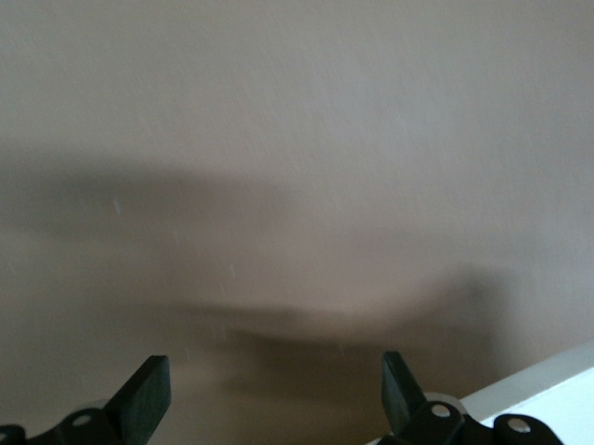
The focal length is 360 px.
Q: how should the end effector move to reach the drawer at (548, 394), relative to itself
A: right 12 centimetres / down 1 centimetre / back 0 centimetres
